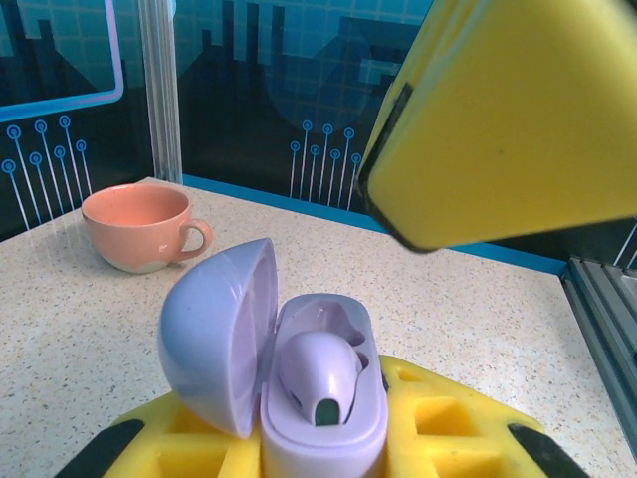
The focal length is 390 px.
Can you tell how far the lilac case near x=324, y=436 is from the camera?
0.053 meters.
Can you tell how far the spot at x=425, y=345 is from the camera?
0.403 meters.
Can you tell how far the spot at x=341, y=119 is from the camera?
0.628 meters.
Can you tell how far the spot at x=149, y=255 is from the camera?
0.432 meters.
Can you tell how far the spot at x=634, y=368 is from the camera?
0.399 meters.
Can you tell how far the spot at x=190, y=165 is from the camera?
0.761 meters.
